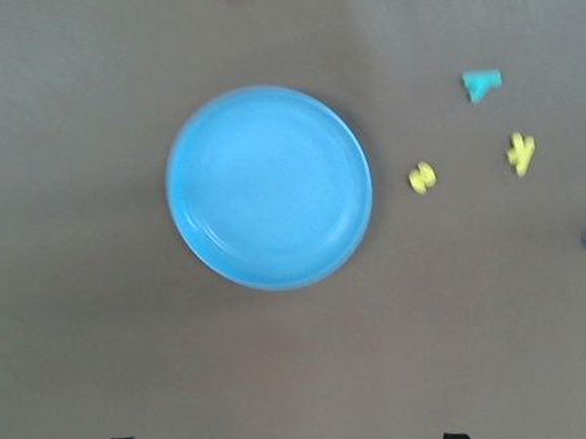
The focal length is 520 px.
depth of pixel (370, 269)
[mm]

547

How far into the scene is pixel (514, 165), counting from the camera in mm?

507

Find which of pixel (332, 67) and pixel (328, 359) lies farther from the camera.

pixel (328, 359)

